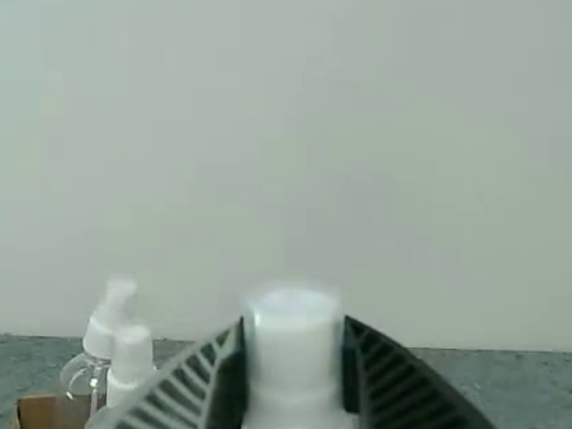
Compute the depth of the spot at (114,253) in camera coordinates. 62 cm
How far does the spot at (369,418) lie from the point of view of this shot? 10 cm
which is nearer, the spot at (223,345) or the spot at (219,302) the spot at (223,345)
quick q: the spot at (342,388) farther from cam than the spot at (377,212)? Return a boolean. false
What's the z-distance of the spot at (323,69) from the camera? 60 cm
